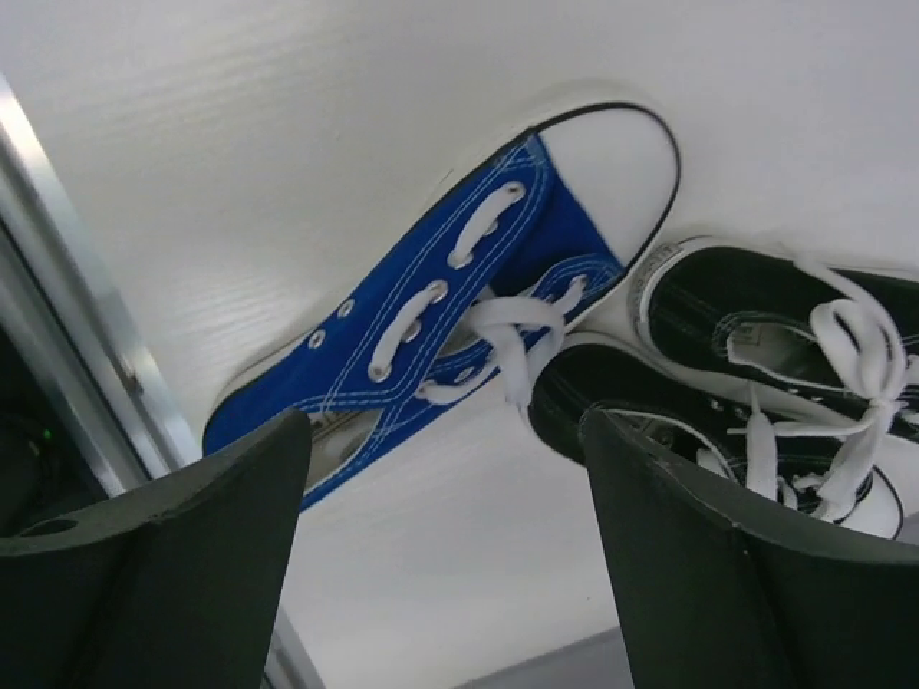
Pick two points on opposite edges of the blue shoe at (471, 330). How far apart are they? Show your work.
Real span ≈ 8.2 cm
Endpoints: (396, 244), (529, 395)
Apparent span = √((529 − 396)² + (395 − 244)²) = 201 px
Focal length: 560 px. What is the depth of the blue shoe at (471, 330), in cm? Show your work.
Distance from the camera = focal length × real span / apparent span = 560 × 8.2 / 201 = 22.8 cm
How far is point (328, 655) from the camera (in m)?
0.33
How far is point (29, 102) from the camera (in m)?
0.22
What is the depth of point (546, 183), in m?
0.22
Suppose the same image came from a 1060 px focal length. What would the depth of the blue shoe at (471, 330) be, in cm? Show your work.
Distance from the camera = focal length × real span / apparent span = 1060 × 8.2 / 201 = 43.2 cm
